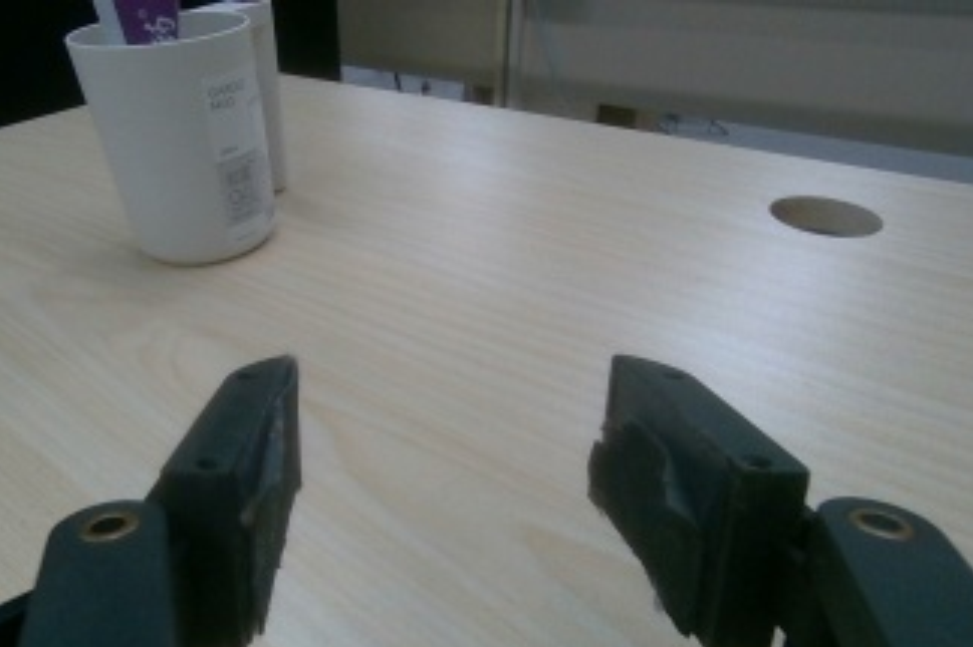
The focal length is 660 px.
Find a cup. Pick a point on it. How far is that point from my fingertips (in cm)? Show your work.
Where the fingertips would meet: at (445, 399), depth ≈ 11.2 cm
Cup: at (170, 91), depth ≈ 25.6 cm
Forward = object depth − fingertip depth = 25.6 − 11.2 = 14.4 cm
Right of the fingertips ≈ -9.6 cm
Down from the fingertips ≈ -11.2 cm
Total distance = √(forward² + right² + down²) = √(14.4² + (-9.6)² + (-11.2)²) = 20.6 cm
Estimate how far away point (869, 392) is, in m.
0.214
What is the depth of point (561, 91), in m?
1.630
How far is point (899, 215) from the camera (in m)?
0.320
